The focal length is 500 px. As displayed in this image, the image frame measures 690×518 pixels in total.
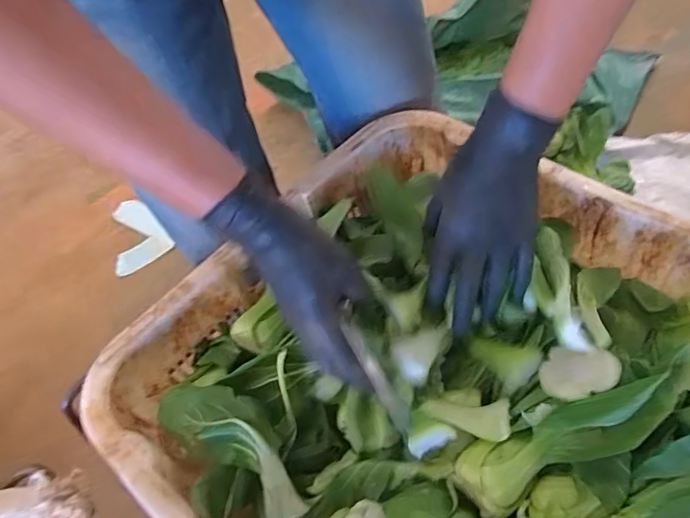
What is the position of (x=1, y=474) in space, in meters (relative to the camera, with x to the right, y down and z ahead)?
(-0.689, 0.446, 1.087)

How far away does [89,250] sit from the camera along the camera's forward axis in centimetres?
150.1

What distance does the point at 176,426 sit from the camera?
0.435 m

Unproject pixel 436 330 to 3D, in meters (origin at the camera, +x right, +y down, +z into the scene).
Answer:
(0.081, 0.063, 0.422)

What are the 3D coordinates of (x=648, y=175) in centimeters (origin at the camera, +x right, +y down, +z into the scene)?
(74.3, -20.2, 115.5)

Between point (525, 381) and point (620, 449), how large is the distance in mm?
87

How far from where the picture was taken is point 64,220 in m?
1.533

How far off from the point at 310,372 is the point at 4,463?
39.09 inches

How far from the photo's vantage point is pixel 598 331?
1.277 ft

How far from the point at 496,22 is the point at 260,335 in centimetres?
126.4

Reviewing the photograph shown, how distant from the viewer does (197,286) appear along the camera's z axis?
1.667ft

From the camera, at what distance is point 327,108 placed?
0.672 meters

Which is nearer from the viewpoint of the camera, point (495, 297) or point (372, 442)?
point (372, 442)

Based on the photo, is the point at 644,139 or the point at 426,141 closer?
the point at 426,141

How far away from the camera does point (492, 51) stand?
1.430 meters

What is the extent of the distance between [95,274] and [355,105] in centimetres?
112.1

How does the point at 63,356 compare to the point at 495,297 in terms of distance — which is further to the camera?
the point at 63,356

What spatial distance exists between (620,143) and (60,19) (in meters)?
1.229

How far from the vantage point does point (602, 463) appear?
13.26 inches

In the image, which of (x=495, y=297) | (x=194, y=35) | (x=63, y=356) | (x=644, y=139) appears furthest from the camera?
(x=63, y=356)

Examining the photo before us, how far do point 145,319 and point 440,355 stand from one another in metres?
0.274

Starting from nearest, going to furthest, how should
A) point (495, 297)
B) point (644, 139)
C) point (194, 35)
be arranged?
point (495, 297) < point (194, 35) < point (644, 139)

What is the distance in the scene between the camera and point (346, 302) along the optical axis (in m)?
0.369
